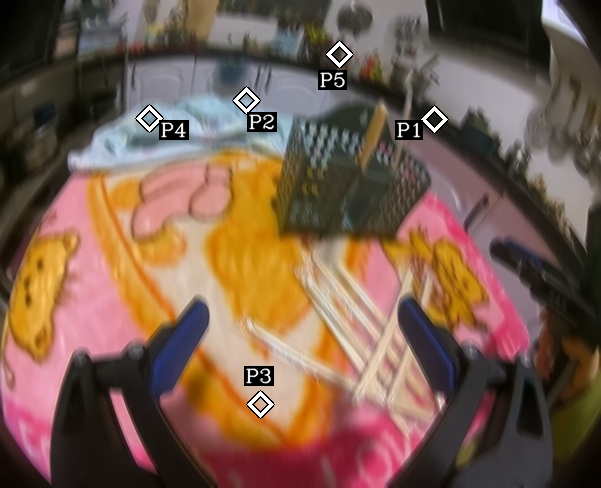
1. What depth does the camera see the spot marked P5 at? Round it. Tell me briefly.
About 1.38m.
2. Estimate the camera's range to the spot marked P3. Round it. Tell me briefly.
The depth is 0.14m.
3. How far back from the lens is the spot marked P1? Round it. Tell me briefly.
About 0.57m from the camera.
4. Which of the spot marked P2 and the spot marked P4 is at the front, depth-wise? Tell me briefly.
the spot marked P4
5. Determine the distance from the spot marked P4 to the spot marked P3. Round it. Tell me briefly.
Somewhere around 0.50m.
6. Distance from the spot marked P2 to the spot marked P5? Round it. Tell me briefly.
approx 1.54m
